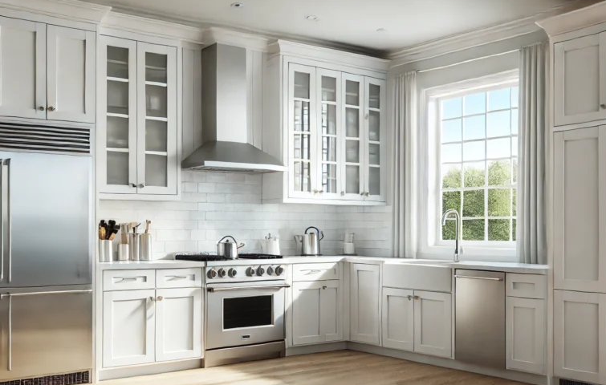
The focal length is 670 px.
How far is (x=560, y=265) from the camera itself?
4.91 meters

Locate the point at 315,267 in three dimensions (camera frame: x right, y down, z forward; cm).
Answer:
(11, 70, 622)

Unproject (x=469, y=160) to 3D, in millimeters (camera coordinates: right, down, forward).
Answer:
(1569, -299, 6320)

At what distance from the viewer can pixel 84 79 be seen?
5034 mm

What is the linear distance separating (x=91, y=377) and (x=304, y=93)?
316 cm

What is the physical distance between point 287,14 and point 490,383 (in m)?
3.38

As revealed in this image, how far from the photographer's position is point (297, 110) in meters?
6.30

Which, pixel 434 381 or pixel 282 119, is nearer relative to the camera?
pixel 434 381

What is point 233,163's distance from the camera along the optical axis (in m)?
5.73

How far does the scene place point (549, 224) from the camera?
5.14 metres

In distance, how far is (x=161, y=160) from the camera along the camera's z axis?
5706 millimetres

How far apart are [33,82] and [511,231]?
413 centimetres

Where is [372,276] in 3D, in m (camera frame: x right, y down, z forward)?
(0.64, 0.78, 6.19)

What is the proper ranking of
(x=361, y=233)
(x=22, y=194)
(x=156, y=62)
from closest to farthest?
(x=22, y=194) < (x=156, y=62) < (x=361, y=233)

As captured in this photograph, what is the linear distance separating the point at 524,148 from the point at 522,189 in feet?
1.13

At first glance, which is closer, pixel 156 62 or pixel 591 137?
pixel 591 137

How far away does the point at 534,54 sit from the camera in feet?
18.3

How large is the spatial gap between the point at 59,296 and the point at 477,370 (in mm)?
3317

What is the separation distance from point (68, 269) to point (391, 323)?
9.30 ft

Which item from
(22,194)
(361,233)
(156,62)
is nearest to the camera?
(22,194)

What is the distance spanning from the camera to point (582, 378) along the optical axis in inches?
186

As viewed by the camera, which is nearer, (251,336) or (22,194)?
(22,194)

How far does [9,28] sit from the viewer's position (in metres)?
4.73
